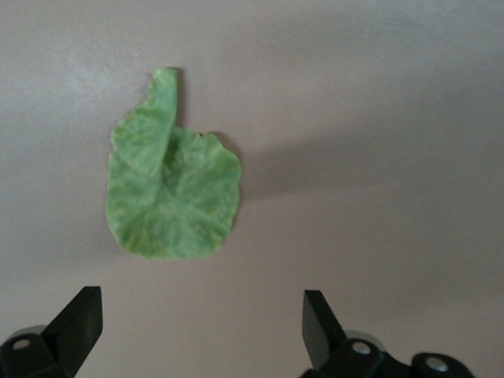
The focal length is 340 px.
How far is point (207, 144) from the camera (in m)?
0.251
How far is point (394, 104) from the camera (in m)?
0.244
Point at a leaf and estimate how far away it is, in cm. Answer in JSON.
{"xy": [173, 179], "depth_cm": 26.2}
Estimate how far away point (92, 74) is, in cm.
24.3
